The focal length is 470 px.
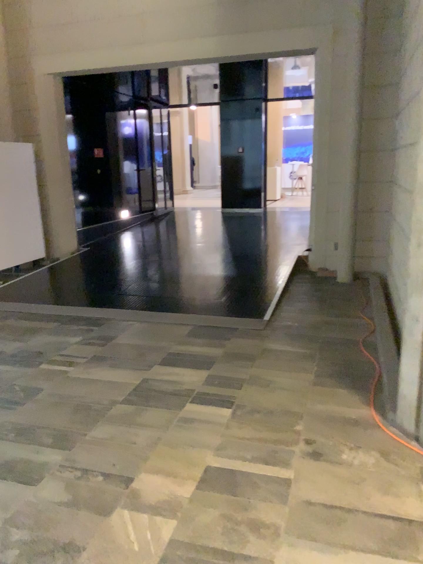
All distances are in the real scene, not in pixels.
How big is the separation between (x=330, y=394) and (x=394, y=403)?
442mm

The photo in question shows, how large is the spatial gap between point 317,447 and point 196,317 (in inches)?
94.1

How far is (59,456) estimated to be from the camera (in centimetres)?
253

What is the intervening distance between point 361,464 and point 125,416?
4.61 ft

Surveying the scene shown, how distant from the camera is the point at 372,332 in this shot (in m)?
4.13

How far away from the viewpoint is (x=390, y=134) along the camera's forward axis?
4691mm

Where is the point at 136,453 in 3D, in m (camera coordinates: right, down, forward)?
(-0.40, 0.97, 2.53)

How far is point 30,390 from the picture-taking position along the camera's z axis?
3.30m

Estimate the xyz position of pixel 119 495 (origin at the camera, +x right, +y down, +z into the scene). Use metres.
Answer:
(-0.43, 1.04, 2.21)

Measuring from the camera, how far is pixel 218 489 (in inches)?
88.7

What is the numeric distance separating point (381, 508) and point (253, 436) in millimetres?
791

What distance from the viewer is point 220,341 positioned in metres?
4.14

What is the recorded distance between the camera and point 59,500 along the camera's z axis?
2193mm

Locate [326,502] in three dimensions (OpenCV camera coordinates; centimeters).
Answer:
(53, 105, 216)

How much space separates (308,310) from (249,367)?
151 cm

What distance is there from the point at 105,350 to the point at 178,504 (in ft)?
6.65

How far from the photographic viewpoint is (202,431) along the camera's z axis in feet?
8.97

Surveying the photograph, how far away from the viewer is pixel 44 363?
12.3 ft
